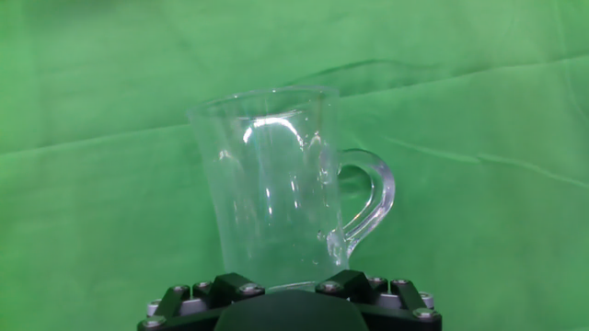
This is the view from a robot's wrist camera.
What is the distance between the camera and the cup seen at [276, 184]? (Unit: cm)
28.3 cm
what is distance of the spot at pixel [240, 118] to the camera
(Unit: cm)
28.5 cm
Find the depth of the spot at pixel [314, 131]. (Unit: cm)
28.6 cm
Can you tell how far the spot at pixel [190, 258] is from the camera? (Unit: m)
0.285 m
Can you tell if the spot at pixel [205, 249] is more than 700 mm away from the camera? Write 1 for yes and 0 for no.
0
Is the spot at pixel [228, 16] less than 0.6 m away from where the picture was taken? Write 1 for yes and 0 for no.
1
